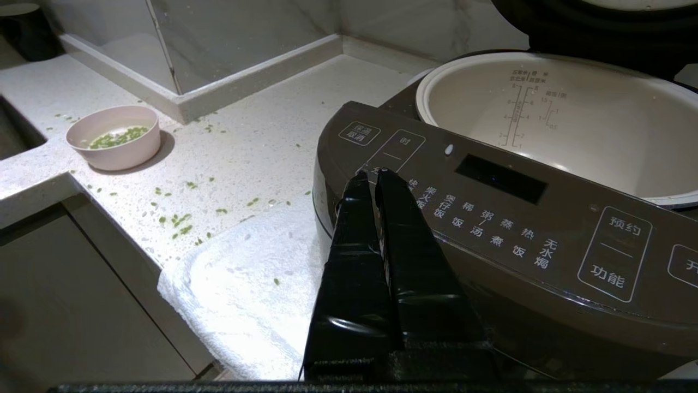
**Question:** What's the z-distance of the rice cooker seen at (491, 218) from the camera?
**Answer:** 162 millimetres from the camera.

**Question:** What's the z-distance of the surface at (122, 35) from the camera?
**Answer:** 588 millimetres from the camera.

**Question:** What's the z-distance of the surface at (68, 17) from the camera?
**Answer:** 723 millimetres from the camera.

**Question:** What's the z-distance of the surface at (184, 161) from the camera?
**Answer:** 514 millimetres from the camera.

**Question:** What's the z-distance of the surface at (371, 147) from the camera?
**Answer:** 199 millimetres from the camera.

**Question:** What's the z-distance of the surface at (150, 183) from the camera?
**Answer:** 480 millimetres from the camera.

